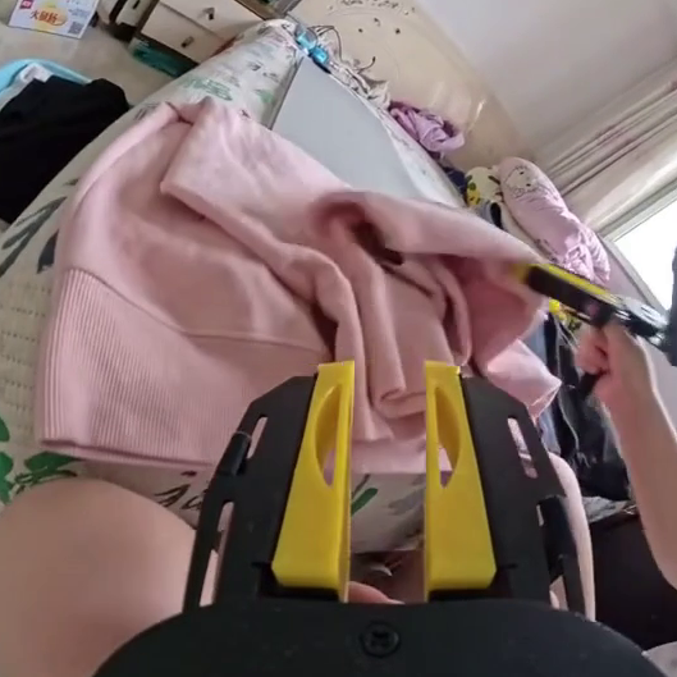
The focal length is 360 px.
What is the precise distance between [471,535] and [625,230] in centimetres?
298.8

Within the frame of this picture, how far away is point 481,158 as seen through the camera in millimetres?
2508

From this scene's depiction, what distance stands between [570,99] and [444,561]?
3405mm

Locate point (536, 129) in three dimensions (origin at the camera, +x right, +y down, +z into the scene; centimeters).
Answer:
(157.1, -175.9, 238.8)

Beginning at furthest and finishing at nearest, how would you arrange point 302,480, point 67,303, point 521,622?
point 67,303 > point 302,480 > point 521,622

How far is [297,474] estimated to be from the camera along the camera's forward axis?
81 millimetres

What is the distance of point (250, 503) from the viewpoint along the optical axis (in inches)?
2.94

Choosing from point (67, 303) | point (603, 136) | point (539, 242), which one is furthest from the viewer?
point (603, 136)

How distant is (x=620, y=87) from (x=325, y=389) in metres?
3.659

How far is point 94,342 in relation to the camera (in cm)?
17.4

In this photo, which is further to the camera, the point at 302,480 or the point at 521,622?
the point at 302,480

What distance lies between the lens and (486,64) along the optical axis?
201.8cm

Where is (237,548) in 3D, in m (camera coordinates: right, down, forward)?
(-0.022, 0.042, 0.065)

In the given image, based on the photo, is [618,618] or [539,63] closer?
[618,618]

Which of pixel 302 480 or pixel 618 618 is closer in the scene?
pixel 302 480

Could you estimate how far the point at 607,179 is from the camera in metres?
1.932

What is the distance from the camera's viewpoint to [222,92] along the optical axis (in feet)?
1.789

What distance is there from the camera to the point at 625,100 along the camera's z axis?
192.5 cm

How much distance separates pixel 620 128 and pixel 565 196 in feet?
2.536

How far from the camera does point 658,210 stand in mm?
1868

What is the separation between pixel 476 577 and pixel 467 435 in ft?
0.126

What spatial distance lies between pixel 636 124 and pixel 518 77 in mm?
971

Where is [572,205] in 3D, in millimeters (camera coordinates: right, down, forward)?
(1632, -979, 2109)
